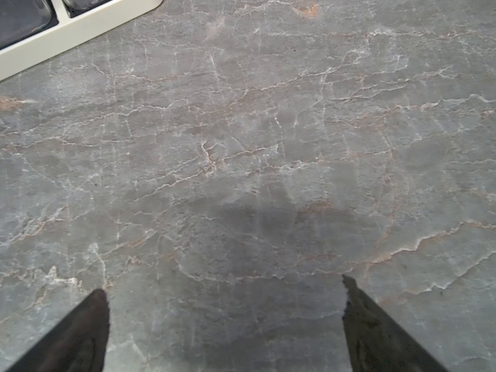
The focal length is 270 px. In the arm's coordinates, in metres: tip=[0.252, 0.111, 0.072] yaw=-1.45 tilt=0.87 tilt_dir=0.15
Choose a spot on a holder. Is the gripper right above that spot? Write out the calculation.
Holder: pixel (23, 57)
Where the gripper would land: (229, 296)
Offset right in the image ≈ -0.152 m
Offset up in the image ≈ 0.145 m
Image right, in the arm's axes = (cos(yaw), sin(yaw)) = (cos(-1.45), sin(-1.45)) = (0.121, -0.993)
Image up, in the arm's axes = (-sin(yaw), cos(yaw)) = (0.993, 0.121)
Move = offset right × image right + offset up × image up = -0.152 × (0.121, -0.993) + 0.145 × (0.993, 0.121) = (0.126, 0.168) m
Goal = tip + move = (0.252, 0.111) + (0.126, 0.168) = (0.378, 0.279) m
Distance to move = √(0.126² + 0.168²) = 0.210 m
Lined up (within 0.02 m)? 0.210 ≥ 0.02, so no
